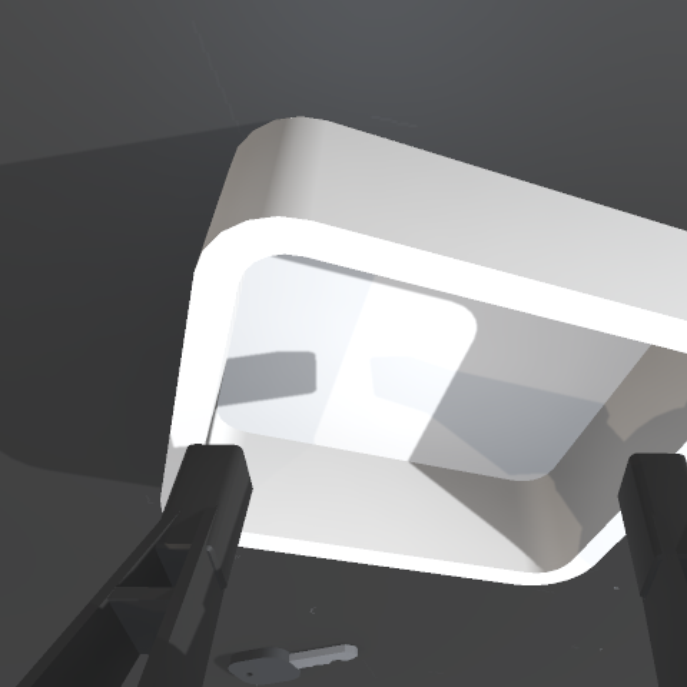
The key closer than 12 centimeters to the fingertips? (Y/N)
N

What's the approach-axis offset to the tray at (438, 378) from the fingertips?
3.8 centimeters

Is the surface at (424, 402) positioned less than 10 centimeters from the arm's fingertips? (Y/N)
Y

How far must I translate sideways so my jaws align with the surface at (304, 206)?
left: 1.8 centimeters

